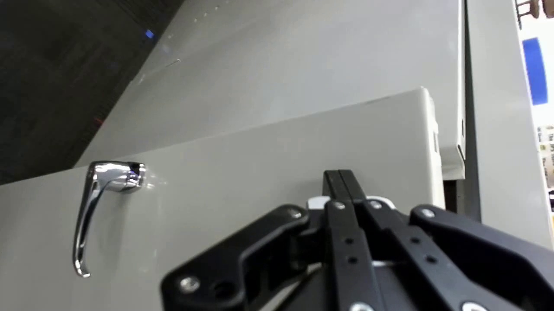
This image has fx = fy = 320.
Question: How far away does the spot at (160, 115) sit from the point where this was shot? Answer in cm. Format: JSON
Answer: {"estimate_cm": 79.3}

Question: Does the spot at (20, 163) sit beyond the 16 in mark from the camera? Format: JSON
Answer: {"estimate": true}

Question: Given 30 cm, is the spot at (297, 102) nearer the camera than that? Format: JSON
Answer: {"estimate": false}

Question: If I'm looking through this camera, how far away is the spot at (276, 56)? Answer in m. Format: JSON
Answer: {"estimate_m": 0.581}

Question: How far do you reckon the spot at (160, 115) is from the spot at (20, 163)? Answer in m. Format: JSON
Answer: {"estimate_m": 0.473}

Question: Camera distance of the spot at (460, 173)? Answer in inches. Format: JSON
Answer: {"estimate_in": 10.5}

